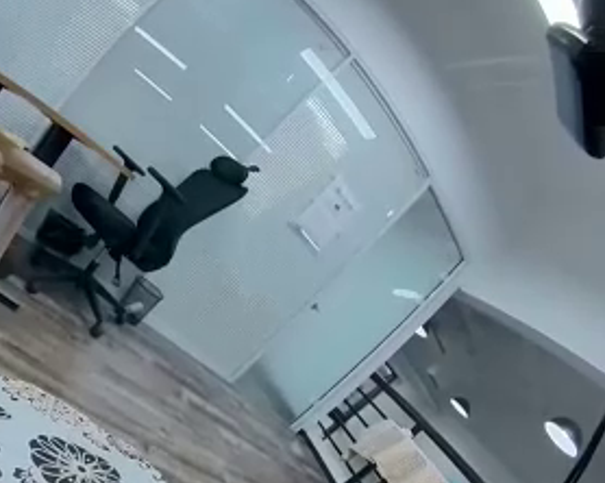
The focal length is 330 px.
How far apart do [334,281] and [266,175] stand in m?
1.00

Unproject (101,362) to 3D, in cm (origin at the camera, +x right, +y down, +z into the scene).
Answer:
(-88.7, 50.3, 121.4)

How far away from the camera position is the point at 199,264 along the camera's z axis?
2.23 m

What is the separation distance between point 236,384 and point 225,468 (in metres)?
1.28

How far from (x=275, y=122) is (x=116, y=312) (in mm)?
1631

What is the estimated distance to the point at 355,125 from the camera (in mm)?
2589

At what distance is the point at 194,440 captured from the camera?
4.237ft

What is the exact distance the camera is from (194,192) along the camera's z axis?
1.91m

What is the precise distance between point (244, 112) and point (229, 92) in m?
0.15

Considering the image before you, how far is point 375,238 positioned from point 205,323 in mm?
1508

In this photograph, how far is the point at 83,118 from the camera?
1.79 meters

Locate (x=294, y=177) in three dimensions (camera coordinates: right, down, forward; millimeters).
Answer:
(-45, -442, 2448)

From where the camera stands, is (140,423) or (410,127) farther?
(410,127)

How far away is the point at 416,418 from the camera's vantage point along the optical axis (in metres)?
2.59

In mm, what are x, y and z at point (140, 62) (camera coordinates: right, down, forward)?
(-876, -1167, 1902)

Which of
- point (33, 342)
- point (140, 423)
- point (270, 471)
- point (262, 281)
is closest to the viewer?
point (33, 342)

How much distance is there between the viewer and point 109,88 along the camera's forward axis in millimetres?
1838

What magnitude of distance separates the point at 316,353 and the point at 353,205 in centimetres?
125.7

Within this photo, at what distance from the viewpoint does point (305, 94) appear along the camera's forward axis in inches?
94.18

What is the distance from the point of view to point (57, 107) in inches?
67.22

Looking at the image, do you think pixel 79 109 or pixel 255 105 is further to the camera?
pixel 255 105

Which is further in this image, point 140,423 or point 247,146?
point 247,146

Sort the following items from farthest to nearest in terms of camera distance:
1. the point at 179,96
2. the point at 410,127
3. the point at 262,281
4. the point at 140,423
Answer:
the point at 410,127
the point at 262,281
the point at 179,96
the point at 140,423
